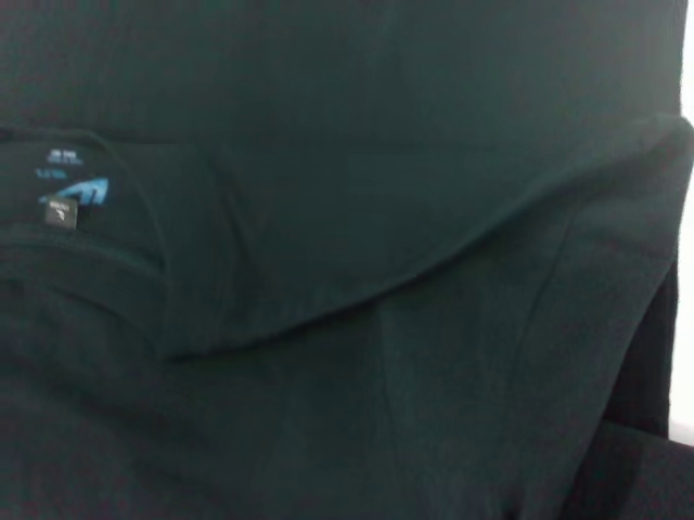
What depth would a depth sensor at the camera report for the label @ <71, 194>?
The depth is 32.3 cm.
How far would I have to move to get from the label @ <71, 194> to the spot at pixel <55, 503> in a straight line?
It comes to 14.3 cm.
What depth does the camera see the shirt @ <378, 161> at?
It's roughly 27.5 cm from the lens.
Does the spot at pixel <7, 297> appear deeper in the image than the spot at pixel <307, 465>?
yes
Would the spot at pixel <329, 471> be more than 40 cm from the camera in this shot?
no
The spot at pixel <55, 503> is how far from the camera?
26.3 cm from the camera.
